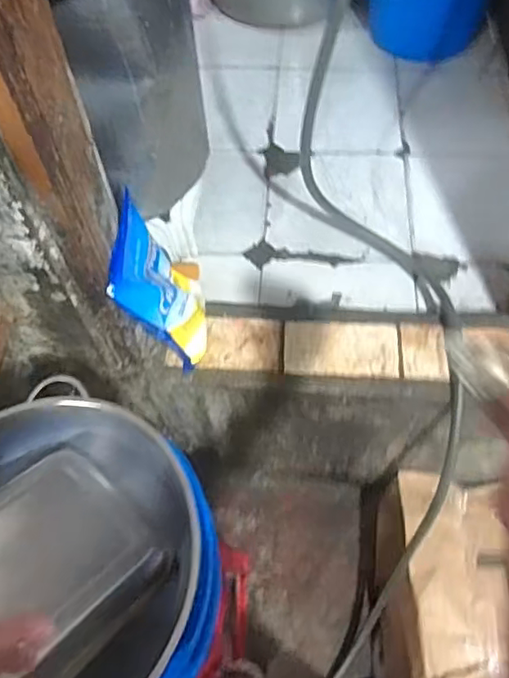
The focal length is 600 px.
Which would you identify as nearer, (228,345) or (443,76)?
(228,345)

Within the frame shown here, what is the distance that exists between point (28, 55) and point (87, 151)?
0.173 meters

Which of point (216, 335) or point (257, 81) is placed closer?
point (216, 335)

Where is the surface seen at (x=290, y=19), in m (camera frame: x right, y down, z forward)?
(0.102, -0.900, 1.592)

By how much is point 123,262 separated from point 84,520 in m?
0.372

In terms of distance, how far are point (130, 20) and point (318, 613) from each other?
1.248 metres

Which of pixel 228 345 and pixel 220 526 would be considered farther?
pixel 220 526

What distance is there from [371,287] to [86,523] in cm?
71.4

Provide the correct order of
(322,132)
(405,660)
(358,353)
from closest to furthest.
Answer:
(358,353)
(405,660)
(322,132)

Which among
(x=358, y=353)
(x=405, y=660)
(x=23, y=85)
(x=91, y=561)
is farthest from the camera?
(x=405, y=660)

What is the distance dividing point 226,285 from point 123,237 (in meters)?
0.331

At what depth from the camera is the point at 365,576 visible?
4.673 feet

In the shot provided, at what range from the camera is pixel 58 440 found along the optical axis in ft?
2.479

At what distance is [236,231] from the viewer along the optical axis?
4.100 feet

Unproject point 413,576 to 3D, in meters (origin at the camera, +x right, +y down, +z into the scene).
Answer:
(0.303, 0.447, 1.206)

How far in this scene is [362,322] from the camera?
112.0cm

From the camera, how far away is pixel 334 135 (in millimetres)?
1424

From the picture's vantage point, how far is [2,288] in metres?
0.810

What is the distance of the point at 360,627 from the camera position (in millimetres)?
1389

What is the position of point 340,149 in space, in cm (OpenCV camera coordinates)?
(20.4, -45.6, 138.9)

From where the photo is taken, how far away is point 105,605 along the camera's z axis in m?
0.618

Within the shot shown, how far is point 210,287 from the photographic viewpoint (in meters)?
1.180

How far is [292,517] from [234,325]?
1.940ft
